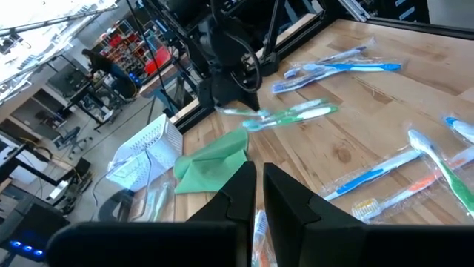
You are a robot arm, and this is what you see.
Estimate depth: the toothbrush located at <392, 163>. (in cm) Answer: About 28.5 cm
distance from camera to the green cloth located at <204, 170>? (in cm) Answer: About 47.6 cm
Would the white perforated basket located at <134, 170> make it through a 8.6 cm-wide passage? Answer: No
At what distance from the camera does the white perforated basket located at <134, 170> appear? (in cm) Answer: About 59.4 cm
